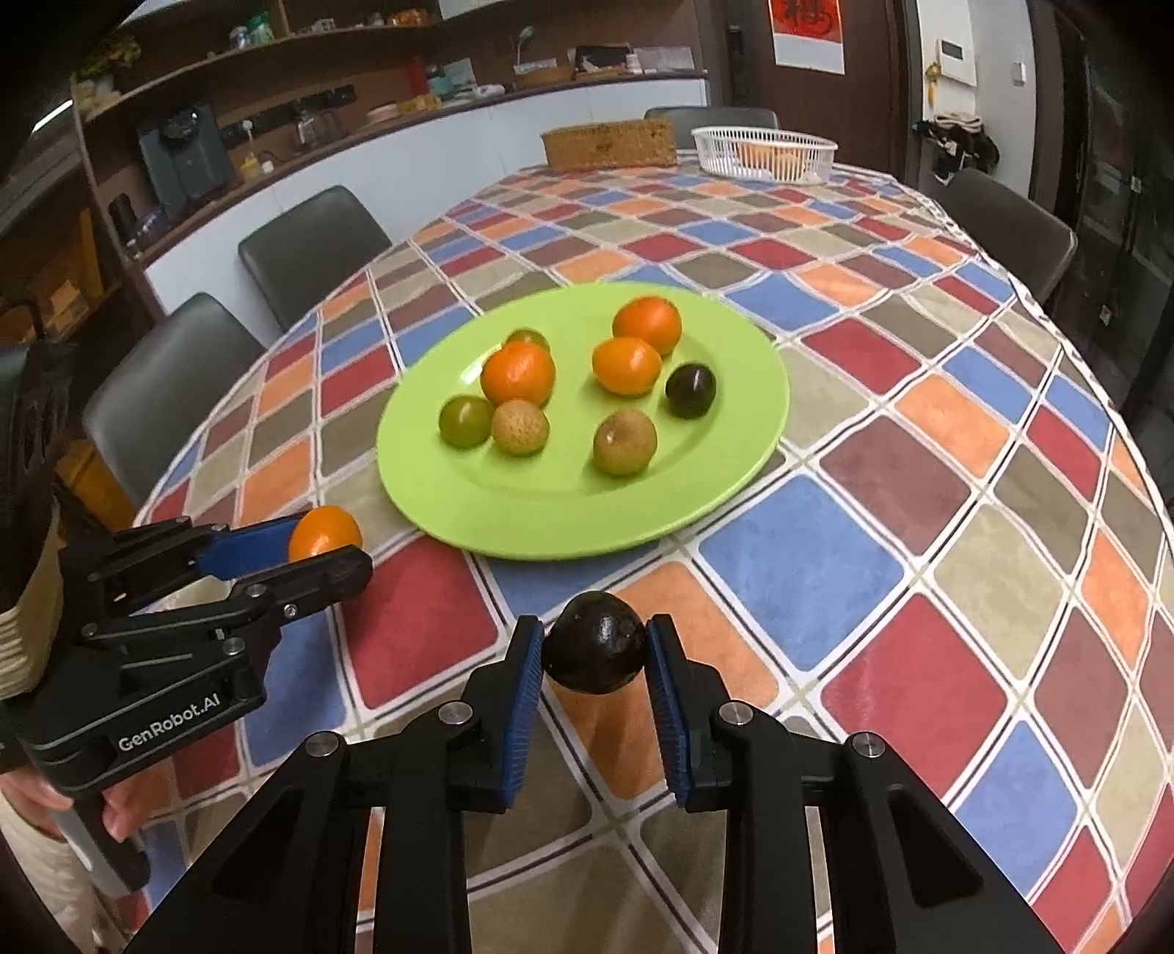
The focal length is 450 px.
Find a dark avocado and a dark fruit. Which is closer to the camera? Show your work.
Dark avocado: at (596, 643), depth ≈ 11.1 cm
Dark fruit: at (690, 389), depth ≈ 20.5 cm
Compare the depths: 11.1 < 20.5
Closer to the camera: dark avocado
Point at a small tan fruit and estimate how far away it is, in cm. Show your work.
Position in the image: (519, 428)
Edge pixels: (491, 427), (549, 427)
Apparent size = 549 - 491 = 58 px
Real size ≈ 2.7 cm
Distance = focal length · real size / apparent size = 450 · 2.7 / 58 = 20.9 cm
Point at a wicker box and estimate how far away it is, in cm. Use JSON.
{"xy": [633, 140], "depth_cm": 64.1}
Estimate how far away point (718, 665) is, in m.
0.149
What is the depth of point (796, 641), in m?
0.148
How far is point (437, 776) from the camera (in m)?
0.061
